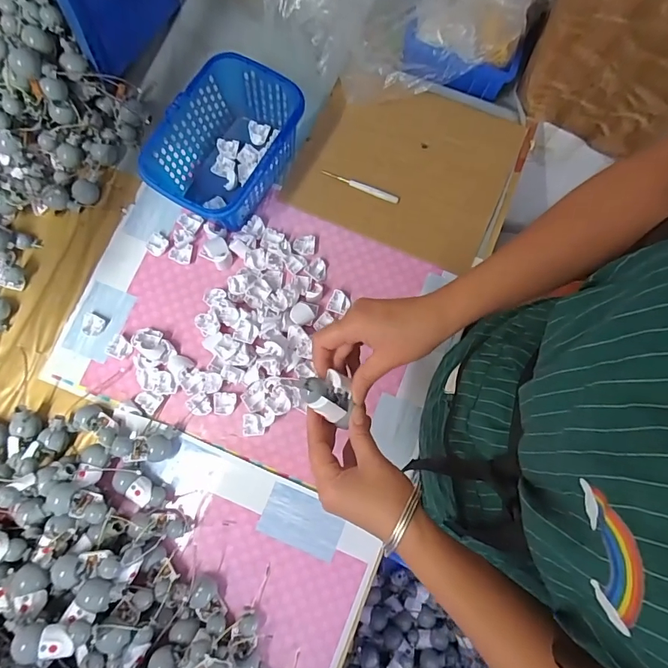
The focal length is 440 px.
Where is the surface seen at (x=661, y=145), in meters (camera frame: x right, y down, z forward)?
(0.250, -0.143, 0.336)

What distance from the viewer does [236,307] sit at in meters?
0.621

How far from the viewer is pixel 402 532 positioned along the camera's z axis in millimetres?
353

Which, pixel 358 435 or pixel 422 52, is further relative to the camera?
pixel 422 52

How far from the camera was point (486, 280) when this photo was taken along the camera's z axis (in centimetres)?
37.0

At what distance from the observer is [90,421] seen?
598 mm

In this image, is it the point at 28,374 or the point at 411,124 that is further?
the point at 411,124

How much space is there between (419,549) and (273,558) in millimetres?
312

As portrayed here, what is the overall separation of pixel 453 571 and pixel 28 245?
0.713 metres

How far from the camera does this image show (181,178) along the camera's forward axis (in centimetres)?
66.6

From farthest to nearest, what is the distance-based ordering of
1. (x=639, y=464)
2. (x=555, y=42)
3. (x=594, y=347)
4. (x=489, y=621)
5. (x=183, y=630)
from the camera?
(x=555, y=42), (x=183, y=630), (x=489, y=621), (x=594, y=347), (x=639, y=464)

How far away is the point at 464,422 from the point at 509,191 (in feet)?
1.367

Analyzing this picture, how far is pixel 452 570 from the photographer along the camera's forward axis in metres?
0.335

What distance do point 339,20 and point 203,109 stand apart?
9.92 inches

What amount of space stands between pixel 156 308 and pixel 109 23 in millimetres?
517

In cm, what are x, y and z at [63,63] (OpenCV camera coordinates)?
(-36.9, -36.9, 60.0)

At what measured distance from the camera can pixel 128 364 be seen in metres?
0.635

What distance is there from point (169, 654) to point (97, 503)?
19.9 centimetres

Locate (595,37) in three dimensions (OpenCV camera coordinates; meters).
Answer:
(0.343, -0.388, 0.576)

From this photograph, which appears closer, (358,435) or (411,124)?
(358,435)

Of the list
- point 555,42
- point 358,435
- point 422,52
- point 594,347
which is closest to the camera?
point 594,347

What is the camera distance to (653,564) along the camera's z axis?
0.609 ft

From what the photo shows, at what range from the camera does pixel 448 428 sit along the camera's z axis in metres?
0.455
